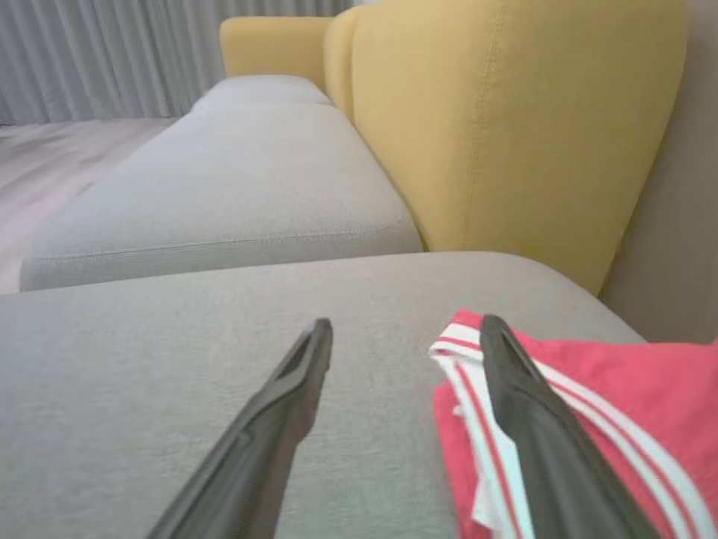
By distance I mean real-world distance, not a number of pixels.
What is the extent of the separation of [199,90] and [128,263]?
321.3 centimetres

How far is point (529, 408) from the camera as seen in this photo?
0.238 ft

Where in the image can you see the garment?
[640,420]

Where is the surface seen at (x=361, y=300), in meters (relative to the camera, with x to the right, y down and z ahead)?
(0.003, 0.027, 0.314)

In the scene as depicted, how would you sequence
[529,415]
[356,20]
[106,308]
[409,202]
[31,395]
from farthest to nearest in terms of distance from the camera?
[356,20]
[409,202]
[106,308]
[31,395]
[529,415]

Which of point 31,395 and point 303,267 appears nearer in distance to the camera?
point 31,395

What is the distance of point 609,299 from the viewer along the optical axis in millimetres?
603

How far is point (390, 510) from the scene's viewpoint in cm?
16.4

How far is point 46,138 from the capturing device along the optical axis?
2.690 m

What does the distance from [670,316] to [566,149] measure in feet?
0.983

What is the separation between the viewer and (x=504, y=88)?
0.428 m

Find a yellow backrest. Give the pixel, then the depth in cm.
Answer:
[520, 111], 43.9 cm

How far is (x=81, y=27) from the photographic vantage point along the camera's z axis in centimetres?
293.8

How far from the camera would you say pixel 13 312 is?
1.050 ft

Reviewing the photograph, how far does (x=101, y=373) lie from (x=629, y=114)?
604 millimetres

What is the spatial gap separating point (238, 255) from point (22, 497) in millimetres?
367

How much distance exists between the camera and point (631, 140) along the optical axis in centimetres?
45.9

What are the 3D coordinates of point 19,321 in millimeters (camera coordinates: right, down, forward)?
(-263, 41, 305)

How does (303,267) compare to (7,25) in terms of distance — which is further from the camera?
(7,25)
